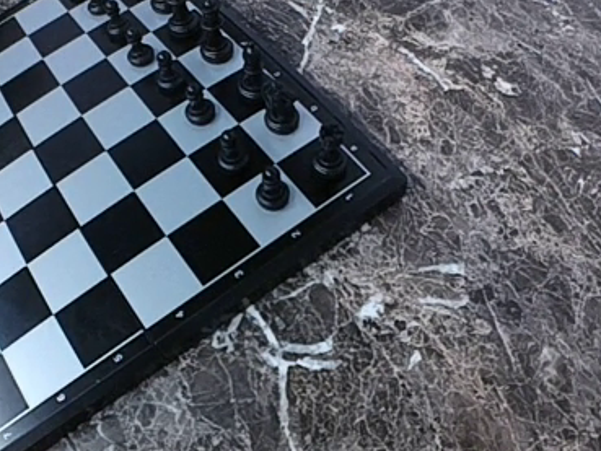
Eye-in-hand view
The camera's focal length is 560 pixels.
Prompt: Is the surface at 289,18 more distant from the camera than 6 inches?
A. No B. Yes
Response: B. Yes

Prompt: Is the camera closer to the surface at 181,122 than to the surface at 26,12?
A. No B. Yes
Response: B. Yes

Prompt: what is distance of the surface at 438,118 to the camera
A. 19.0 inches B. 12.0 inches
Response: B. 12.0 inches

Prompt: How far back is the surface at 380,118 relative to the surface at 193,199, as seen by the camera?
A. 1.6 inches B. 0.8 inches
Response: A. 1.6 inches

Prompt: Guess how far the surface at 504,114 is from the lens.
A. 20.0 inches B. 7.3 inches C. 4.4 inches D. 12.1 inches
Response: D. 12.1 inches

